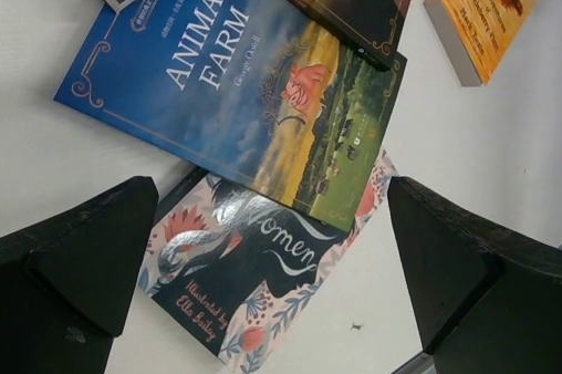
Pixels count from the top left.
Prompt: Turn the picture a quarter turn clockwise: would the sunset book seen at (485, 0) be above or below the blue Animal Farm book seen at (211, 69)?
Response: below

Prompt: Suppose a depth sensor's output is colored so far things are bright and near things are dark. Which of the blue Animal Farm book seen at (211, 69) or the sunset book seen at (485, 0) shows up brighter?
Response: the sunset book

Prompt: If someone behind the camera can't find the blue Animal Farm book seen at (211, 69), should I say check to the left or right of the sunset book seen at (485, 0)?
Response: left

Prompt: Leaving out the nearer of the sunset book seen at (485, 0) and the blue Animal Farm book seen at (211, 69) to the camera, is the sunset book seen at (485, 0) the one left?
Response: yes

